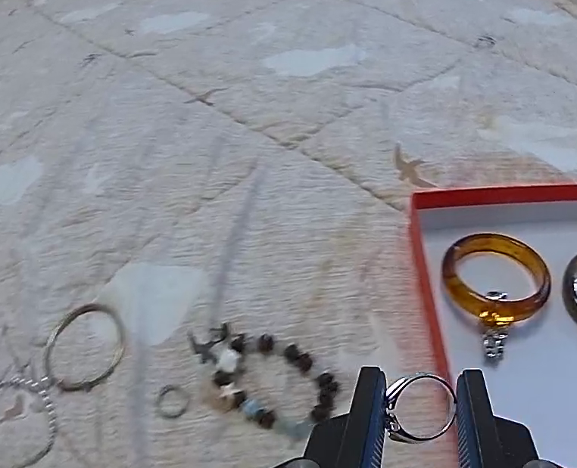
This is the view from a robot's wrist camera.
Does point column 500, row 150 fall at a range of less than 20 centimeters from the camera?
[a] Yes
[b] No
[b] No

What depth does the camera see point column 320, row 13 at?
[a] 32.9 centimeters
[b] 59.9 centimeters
[b] 59.9 centimeters

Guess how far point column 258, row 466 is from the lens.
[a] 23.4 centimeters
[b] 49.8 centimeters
[a] 23.4 centimeters

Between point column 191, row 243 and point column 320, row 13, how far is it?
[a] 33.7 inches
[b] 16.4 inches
[b] 16.4 inches

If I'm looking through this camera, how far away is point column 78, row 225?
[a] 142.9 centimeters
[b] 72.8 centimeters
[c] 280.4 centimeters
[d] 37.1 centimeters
[d] 37.1 centimeters

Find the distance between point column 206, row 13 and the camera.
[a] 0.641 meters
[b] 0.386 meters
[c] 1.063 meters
[a] 0.641 meters

